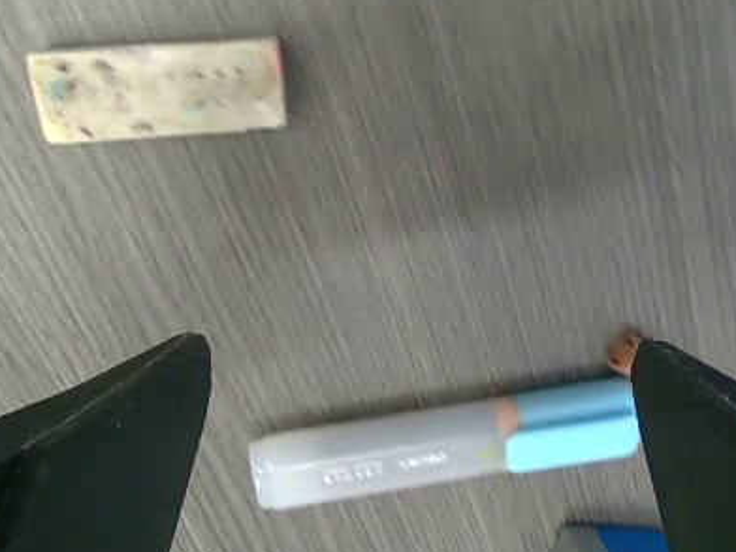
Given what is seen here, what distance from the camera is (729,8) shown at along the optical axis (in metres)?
0.182

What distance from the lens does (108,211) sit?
191 mm

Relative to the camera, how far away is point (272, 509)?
235mm

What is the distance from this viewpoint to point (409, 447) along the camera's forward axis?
0.216 meters

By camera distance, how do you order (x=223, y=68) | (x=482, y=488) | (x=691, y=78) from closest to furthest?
(x=223, y=68)
(x=691, y=78)
(x=482, y=488)

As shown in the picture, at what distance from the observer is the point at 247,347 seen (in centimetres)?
21.0

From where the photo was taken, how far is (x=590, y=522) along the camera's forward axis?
0.250 m

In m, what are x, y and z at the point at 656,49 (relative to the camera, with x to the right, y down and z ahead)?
(0.075, -0.059, 0.185)

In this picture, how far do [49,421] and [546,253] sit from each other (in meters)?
0.143

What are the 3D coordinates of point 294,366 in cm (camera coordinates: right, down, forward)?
(-2.1, 2.6, 21.4)

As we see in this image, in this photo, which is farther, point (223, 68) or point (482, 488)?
point (482, 488)

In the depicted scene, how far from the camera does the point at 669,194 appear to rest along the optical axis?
20.2cm

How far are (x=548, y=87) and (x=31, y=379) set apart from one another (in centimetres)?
15.9

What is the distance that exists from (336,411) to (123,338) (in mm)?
63

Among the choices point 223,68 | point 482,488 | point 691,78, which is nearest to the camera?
point 223,68

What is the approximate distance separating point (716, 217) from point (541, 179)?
0.056m

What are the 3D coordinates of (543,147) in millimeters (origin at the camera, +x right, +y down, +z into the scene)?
(47, -34, 193)

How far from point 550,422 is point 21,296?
14.8 cm

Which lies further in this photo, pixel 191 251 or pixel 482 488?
pixel 482 488

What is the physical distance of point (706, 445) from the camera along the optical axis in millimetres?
104

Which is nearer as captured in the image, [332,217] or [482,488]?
[332,217]

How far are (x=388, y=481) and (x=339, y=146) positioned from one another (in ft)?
0.322

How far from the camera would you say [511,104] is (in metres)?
0.188
